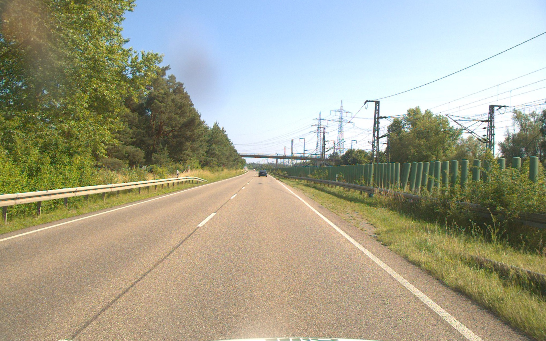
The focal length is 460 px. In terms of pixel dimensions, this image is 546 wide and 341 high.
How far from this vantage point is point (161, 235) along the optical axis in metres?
10.5

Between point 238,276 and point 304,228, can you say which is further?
point 304,228

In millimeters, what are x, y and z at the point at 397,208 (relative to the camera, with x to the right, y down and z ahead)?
(4602, 1476, 17514)

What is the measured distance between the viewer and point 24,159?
1651 cm

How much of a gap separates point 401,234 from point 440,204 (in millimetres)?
3919

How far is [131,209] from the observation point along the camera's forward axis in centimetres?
1727

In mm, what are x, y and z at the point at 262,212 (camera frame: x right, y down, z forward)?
(-540, 1537, 16500)

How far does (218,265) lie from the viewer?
7.45 m

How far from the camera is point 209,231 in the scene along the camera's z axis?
11.4 metres

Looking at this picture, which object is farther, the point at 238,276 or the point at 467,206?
the point at 467,206

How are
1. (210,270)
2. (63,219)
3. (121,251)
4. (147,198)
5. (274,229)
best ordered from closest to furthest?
(210,270) < (121,251) < (274,229) < (63,219) < (147,198)

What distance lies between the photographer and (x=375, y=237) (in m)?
11.3

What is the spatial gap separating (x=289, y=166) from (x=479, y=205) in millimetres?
56562

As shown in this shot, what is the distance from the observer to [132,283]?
6.14 m

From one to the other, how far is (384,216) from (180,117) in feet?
198

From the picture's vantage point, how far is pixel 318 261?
7729 mm

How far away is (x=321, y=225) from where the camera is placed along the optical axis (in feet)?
42.2

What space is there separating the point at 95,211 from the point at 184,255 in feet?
31.0

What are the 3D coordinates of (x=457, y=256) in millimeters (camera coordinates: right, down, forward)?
(2893, 1367, 7393)

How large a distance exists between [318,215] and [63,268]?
389 inches

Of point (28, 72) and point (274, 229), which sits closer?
point (274, 229)

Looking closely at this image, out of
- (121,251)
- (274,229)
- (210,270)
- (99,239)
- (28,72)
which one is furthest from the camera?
(28,72)

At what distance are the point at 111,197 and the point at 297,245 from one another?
48.6 ft
